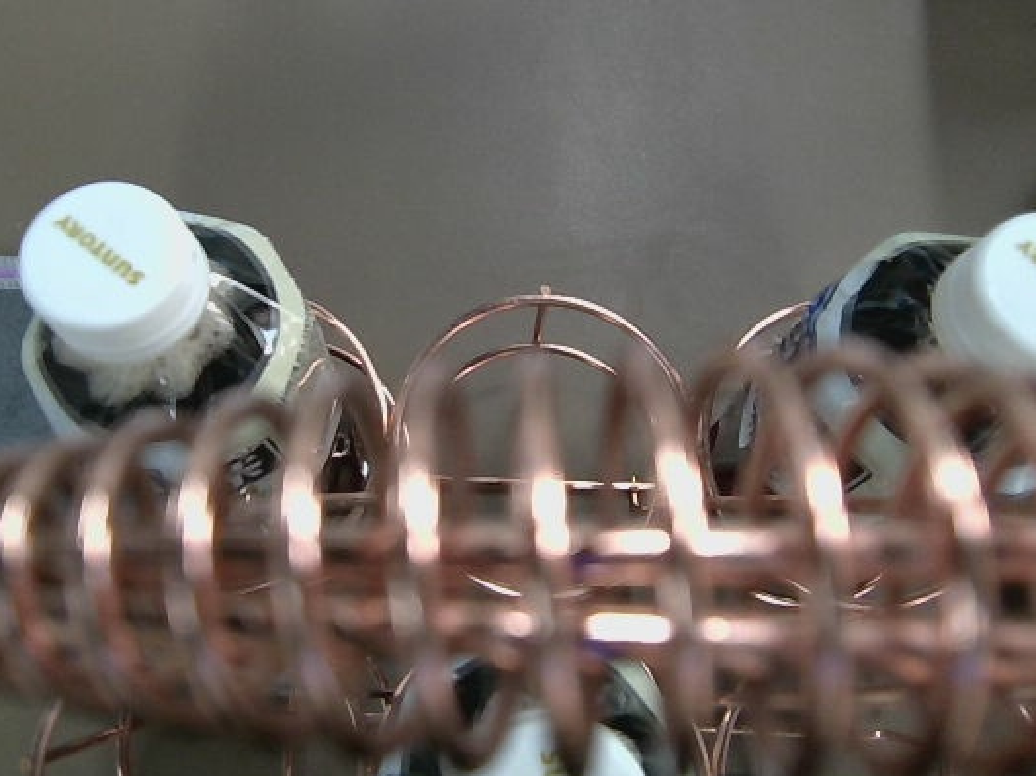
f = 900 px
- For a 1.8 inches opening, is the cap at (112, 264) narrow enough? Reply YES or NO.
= YES.
